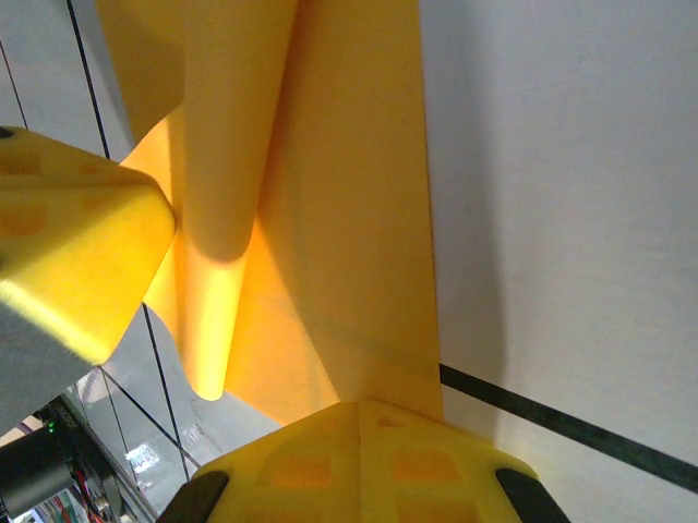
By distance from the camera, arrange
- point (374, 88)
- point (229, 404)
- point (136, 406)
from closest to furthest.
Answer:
point (374, 88), point (229, 404), point (136, 406)

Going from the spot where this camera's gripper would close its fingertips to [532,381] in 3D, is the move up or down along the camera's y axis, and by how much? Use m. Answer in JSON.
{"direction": "up", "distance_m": 0.017}

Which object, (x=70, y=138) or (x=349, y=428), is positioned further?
(x=70, y=138)

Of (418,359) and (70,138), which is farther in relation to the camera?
(70,138)

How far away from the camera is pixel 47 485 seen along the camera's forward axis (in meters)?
0.382

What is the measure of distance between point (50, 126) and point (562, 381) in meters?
0.216

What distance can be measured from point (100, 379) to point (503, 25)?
302 millimetres

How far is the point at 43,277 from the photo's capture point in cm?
7.7

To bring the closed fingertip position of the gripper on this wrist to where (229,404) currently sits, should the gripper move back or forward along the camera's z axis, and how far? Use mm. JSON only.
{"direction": "forward", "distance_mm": 50}

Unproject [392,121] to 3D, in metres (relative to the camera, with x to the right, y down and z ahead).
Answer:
(0.007, -0.022, 0.067)

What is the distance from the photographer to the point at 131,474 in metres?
0.304

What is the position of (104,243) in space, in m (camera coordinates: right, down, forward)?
(-0.050, -0.005, 0.088)

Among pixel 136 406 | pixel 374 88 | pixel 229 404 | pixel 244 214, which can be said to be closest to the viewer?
pixel 374 88

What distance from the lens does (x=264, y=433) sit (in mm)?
133

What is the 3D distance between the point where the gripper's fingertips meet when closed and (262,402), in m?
0.043

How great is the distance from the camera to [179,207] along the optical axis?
0.351 ft

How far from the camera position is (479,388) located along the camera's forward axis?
71 mm

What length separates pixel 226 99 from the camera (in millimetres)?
73

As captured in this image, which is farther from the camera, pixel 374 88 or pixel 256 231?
pixel 256 231

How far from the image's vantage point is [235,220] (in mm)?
90

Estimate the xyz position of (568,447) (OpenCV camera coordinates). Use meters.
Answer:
(0.033, 0.027, 0.063)

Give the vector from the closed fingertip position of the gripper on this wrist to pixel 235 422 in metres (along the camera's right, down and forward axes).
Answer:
(-0.040, 0.018, 0.052)

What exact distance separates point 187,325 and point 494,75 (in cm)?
9.5

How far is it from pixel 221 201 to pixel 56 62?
0.124 metres

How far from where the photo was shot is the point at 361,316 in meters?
0.085

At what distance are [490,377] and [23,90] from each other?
234 millimetres

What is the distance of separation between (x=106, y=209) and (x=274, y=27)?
2.02 inches
